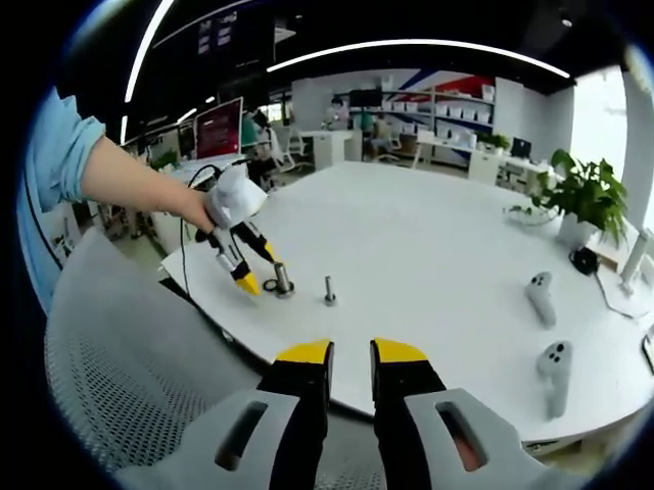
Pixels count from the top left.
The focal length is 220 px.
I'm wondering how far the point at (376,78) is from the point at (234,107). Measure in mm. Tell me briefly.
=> Approximately 5304 mm.
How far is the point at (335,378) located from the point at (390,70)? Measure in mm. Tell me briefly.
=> My estimate is 6008 mm.
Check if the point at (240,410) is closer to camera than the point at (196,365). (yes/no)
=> yes
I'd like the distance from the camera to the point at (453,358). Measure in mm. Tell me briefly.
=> Somewhere near 258 mm.
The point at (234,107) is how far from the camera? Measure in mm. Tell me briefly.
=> About 642 mm.
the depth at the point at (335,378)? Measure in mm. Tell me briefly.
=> Maybe 254 mm.
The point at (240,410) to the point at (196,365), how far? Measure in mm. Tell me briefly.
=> About 321 mm.
